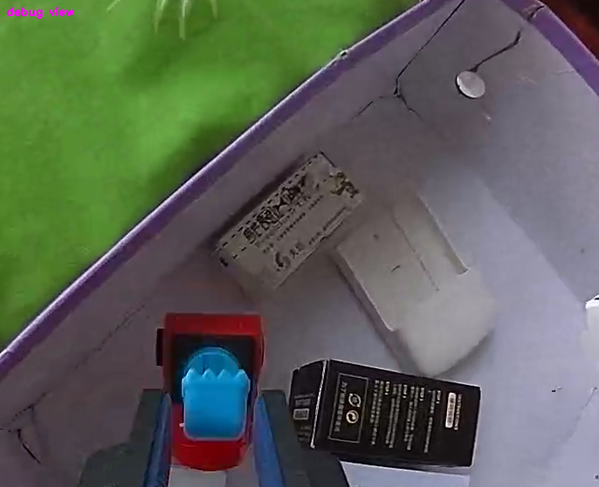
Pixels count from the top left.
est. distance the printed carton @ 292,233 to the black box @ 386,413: 0.091 meters
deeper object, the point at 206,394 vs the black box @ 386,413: the black box @ 386,413
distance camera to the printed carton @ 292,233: 0.249 meters
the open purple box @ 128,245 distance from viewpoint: 0.135 meters
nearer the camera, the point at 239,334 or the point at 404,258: the point at 239,334
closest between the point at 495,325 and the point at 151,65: the point at 151,65
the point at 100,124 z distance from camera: 0.148 meters
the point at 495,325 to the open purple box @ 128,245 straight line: 0.235 meters
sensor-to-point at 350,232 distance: 0.274 meters
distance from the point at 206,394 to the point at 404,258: 0.165 meters
